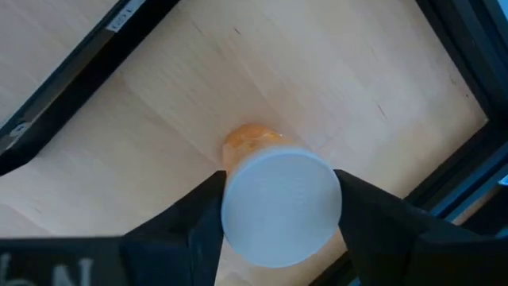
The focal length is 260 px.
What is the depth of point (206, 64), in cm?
13.7
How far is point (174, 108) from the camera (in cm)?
14.1
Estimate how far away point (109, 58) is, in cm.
12.6
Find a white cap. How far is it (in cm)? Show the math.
Pixel: (282, 197)
Edge pixels: (281, 146), (281, 266)
Apparent size = 266 - 146 = 120 px
True size ≈ 4.3 cm
Distance = focal length × true size / apparent size = 260 × 4.3 / 120 = 9.3 cm
